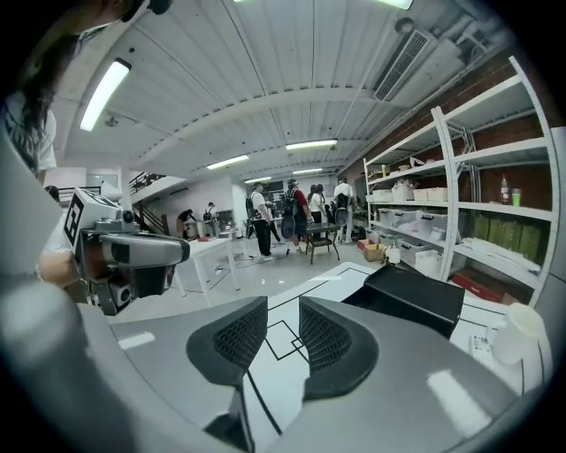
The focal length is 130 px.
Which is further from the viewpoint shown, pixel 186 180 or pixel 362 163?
pixel 186 180

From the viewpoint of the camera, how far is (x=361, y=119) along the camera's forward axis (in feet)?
7.497

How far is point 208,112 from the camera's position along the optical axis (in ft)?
5.613

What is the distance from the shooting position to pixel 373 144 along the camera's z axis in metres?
2.848

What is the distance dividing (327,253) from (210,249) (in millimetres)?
2328

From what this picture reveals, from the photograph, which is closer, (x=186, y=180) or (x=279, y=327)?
(x=279, y=327)

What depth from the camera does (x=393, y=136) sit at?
6.779ft

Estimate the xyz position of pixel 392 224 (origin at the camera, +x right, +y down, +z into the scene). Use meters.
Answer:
(1.836, -0.088, 1.858)

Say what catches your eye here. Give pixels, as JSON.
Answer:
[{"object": "container", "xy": [416, 296]}]

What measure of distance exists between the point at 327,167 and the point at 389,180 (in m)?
3.303

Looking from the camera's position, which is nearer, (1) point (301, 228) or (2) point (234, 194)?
(1) point (301, 228)

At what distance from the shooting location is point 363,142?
326.1 centimetres

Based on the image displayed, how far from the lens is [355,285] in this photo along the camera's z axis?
427 millimetres

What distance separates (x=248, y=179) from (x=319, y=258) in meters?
4.124

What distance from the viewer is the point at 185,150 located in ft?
8.754

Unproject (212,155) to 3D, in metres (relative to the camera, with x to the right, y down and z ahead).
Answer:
(-2.020, -2.174, 3.367)

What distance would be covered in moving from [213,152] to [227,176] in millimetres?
1610

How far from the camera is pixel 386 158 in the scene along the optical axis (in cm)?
201.4
